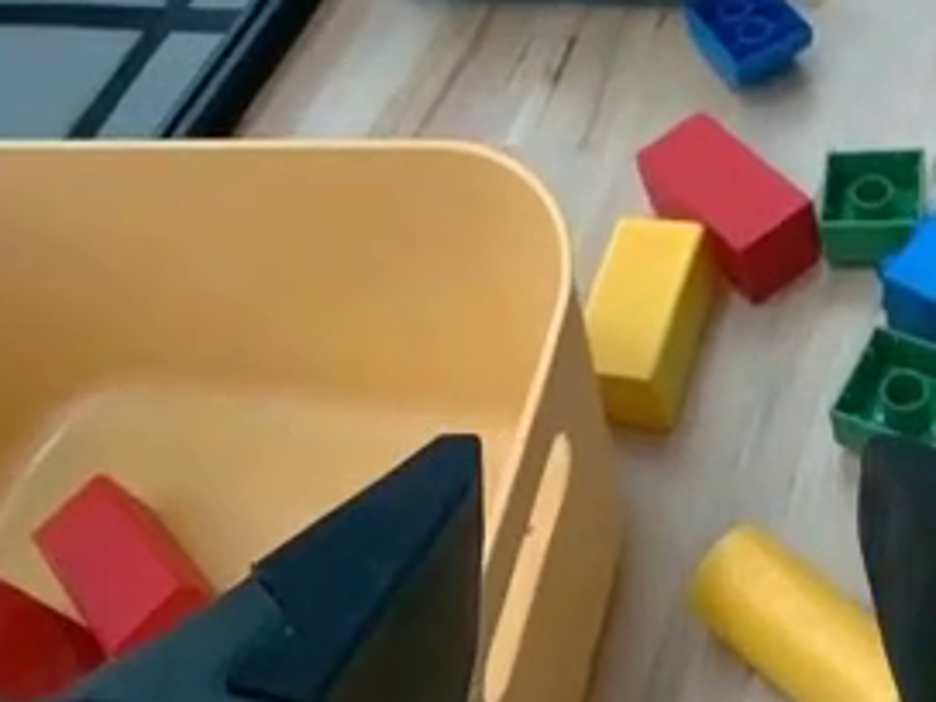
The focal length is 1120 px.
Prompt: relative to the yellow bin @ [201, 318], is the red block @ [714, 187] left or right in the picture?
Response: right

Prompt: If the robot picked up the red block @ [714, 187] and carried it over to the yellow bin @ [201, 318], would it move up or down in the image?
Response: down

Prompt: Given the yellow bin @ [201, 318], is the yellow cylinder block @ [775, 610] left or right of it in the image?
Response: right

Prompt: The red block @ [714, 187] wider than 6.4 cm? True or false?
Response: false

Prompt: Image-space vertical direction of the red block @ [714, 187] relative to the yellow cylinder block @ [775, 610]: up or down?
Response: up

